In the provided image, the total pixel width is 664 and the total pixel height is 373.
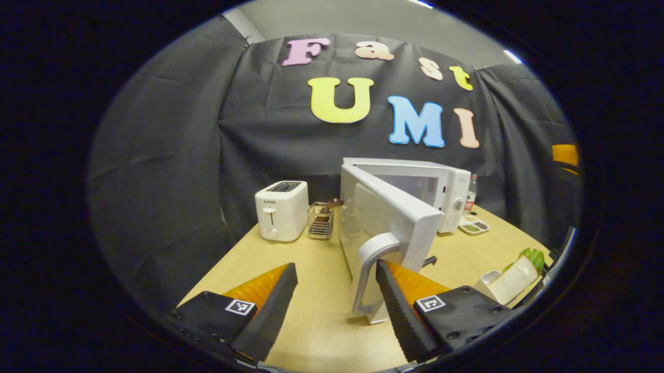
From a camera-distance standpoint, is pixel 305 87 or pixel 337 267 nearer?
pixel 337 267

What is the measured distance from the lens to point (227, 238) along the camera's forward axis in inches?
30.68

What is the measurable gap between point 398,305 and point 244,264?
0.438 metres

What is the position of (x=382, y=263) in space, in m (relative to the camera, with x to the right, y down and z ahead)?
(0.045, 0.075, 0.131)

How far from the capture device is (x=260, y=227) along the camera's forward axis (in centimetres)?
49.0

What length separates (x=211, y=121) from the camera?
0.596 meters

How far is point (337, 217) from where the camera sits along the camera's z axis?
0.639m

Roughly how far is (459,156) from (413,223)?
3.358 feet

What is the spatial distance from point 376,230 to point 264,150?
713 millimetres

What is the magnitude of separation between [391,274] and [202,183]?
0.818 meters

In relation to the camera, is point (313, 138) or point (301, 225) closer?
point (301, 225)

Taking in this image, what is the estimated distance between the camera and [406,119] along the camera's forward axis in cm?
74.8

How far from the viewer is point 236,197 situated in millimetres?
792

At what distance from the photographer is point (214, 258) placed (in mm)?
627

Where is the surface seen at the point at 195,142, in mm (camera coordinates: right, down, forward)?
(-616, -242, 525)

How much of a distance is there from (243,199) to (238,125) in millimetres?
449

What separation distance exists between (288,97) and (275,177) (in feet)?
1.526

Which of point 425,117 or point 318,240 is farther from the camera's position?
point 425,117

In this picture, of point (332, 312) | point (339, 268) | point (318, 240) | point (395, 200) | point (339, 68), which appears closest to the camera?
point (395, 200)

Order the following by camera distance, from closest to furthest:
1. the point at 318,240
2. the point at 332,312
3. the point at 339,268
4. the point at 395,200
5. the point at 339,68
the point at 395,200, the point at 332,312, the point at 339,268, the point at 318,240, the point at 339,68

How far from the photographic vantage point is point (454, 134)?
764mm

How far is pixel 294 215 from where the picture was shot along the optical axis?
50.2cm

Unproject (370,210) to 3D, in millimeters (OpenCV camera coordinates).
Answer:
(50, 31, 212)
